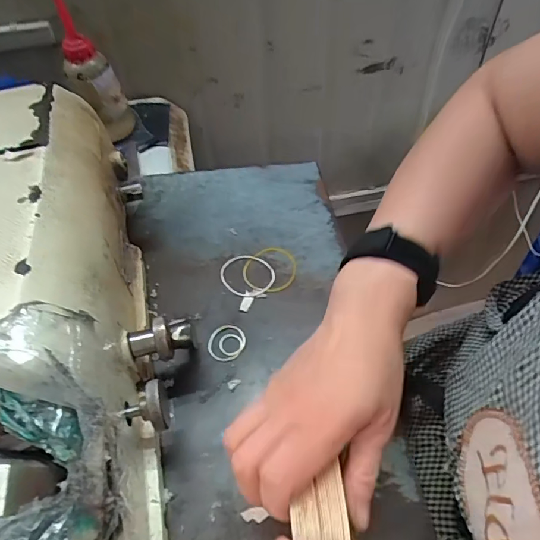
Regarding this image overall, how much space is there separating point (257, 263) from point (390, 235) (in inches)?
7.34

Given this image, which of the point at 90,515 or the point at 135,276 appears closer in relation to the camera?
the point at 90,515

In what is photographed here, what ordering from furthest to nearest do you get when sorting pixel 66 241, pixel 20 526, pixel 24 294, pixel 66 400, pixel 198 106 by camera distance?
pixel 198 106
pixel 66 241
pixel 24 294
pixel 66 400
pixel 20 526

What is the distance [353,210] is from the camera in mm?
873

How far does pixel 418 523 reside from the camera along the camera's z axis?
298mm

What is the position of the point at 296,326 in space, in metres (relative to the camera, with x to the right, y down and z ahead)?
(0.024, 0.051, 0.396)

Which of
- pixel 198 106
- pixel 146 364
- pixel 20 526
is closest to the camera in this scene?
pixel 20 526

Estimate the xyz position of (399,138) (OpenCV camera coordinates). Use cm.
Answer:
(23.3, -23.7, 78.9)

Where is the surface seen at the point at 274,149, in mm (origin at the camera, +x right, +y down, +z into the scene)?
(8, -213, 777)

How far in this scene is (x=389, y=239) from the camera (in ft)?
0.930

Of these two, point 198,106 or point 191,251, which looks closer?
point 191,251

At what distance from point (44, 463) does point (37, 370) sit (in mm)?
47

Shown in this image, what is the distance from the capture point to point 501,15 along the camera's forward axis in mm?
639

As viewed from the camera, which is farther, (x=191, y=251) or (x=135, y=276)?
(x=191, y=251)

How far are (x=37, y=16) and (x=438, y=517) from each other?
2.215ft

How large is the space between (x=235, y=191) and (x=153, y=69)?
25.1 centimetres

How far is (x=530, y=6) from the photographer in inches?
25.48

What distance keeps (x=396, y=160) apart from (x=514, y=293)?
1.738 feet

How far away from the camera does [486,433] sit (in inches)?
9.25

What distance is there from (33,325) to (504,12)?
0.733 metres

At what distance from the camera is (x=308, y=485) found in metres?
0.233

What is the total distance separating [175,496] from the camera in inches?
12.35

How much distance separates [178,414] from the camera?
1.161 ft
